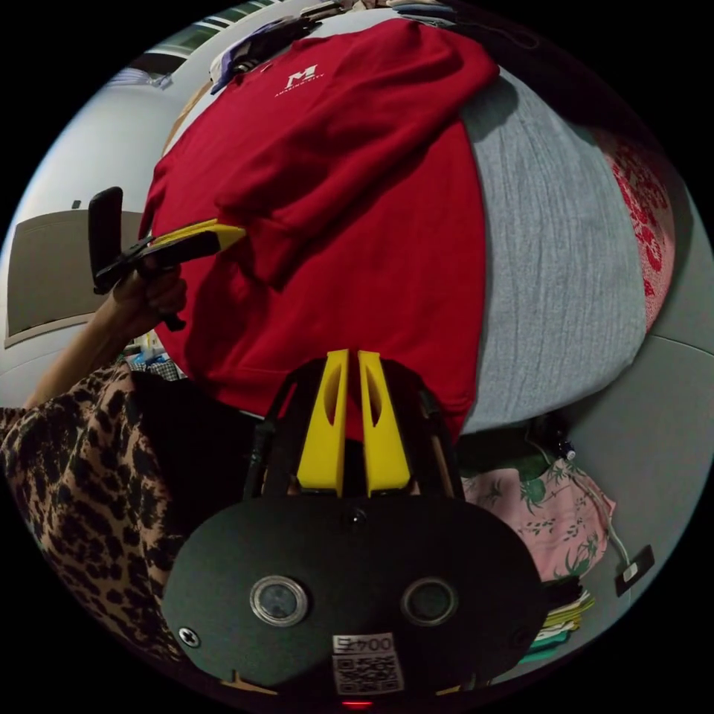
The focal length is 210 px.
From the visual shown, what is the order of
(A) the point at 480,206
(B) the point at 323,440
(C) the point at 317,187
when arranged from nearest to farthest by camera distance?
(B) the point at 323,440 < (A) the point at 480,206 < (C) the point at 317,187

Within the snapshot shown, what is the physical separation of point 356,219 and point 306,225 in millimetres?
42

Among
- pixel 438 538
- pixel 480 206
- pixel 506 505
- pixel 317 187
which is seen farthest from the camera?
pixel 506 505

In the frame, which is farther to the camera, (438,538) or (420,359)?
(420,359)

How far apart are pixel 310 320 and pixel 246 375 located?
0.351ft

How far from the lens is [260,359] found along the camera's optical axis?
206mm

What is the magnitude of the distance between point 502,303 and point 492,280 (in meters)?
0.018

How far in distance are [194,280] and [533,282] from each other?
400 mm

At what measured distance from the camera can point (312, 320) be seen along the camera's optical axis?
0.588ft

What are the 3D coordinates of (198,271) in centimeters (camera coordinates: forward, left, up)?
(22.9, 23.2, 13.4)

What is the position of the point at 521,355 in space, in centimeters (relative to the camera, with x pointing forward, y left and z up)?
(13.2, -12.6, 0.6)

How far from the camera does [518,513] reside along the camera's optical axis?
378 millimetres

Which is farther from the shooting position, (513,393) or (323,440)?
(513,393)

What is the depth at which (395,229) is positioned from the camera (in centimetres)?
13.9

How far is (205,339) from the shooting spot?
9.60 inches

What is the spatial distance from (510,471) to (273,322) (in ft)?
2.256

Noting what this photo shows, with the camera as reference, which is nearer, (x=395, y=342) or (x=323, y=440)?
(x=323, y=440)

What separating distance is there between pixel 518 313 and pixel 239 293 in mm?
272

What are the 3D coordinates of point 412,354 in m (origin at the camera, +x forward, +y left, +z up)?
(0.154, -0.040, 0.007)

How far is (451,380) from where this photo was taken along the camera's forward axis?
144 mm

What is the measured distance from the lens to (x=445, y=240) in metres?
0.126

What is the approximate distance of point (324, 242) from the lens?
0.161m

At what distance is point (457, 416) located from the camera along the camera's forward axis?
15.1 cm
